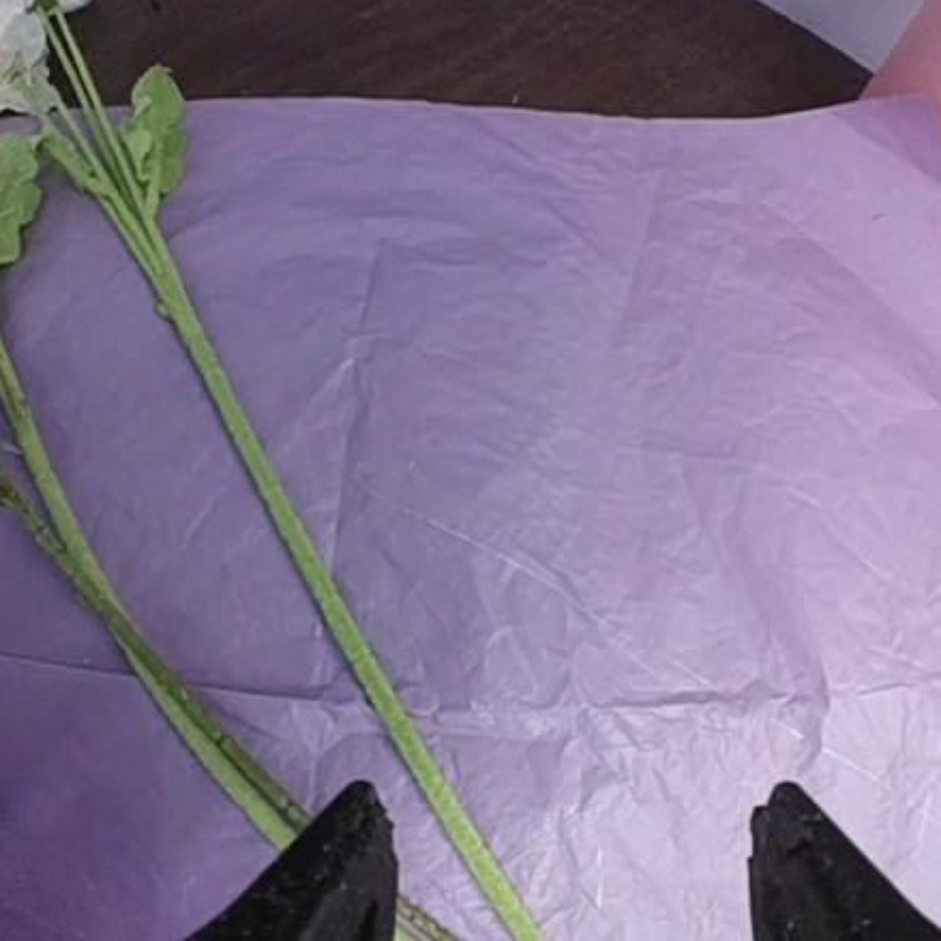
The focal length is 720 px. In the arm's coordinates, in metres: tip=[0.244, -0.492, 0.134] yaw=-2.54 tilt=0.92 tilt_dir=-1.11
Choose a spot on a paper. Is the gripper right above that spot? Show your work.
Paper: at (620, 404)
Where the gripper would land: (500, 804)
Gap right in the image ≈ 0.037 m
Gap up in the image ≈ 0.136 m
Image right, in the arm's axes = (cos(yaw), sin(yaw)) = (cos(-2.54), sin(-2.54)) = (-0.824, -0.566)
Image up, in the arm's axes = (-sin(yaw), cos(yaw)) = (0.566, -0.824)
Move = gap right × image right + gap up × image up = 0.037 × (-0.824, -0.566) + 0.136 × (0.566, -0.824) = (0.046, -0.133) m
Goal = tip + move = (0.244, -0.492) + (0.046, -0.133) = (0.290, -0.625) m
Distance to move = √(0.046² + (-0.133)²) = 0.141 m
Lined up (within 0.02 m)? 0.141 ≥ 0.02, so no
